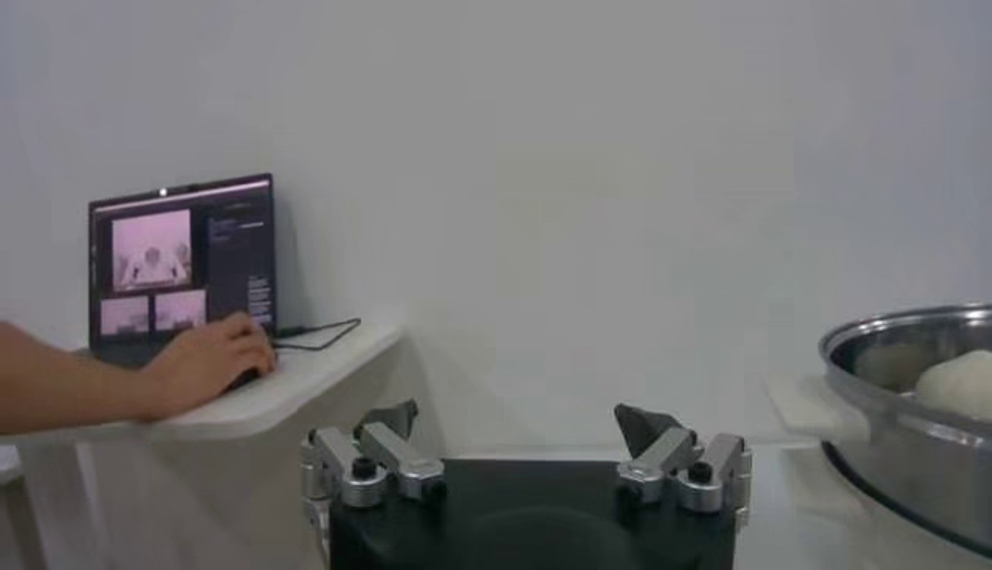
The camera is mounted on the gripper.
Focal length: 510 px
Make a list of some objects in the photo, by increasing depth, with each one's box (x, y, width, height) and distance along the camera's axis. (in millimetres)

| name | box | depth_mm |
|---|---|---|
| silver metal pan | [820, 305, 172, 251] | 280 |
| black laptop | [88, 173, 189, 194] | 814 |

